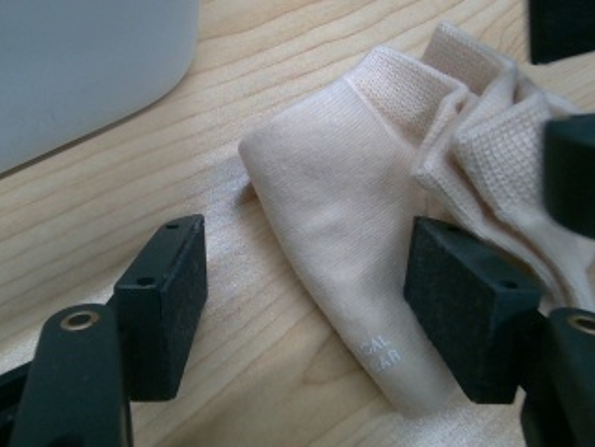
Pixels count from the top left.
Distance of pixel (x=450, y=183) from the lens, in inches?

about 3.1 inches

Distance of pixel (x=592, y=56) from the lens, in inches?

about 7.1 inches

Distance of pixel (x=450, y=79) from the lens, in inches?

about 3.7 inches

Distance of pixel (x=493, y=379) from the lens, in inches?

about 2.6 inches

Distance of pixel (x=463, y=369) from the lens, in inches?

about 2.8 inches

Distance of pixel (x=447, y=263) from the lens, in inches?

about 3.0 inches

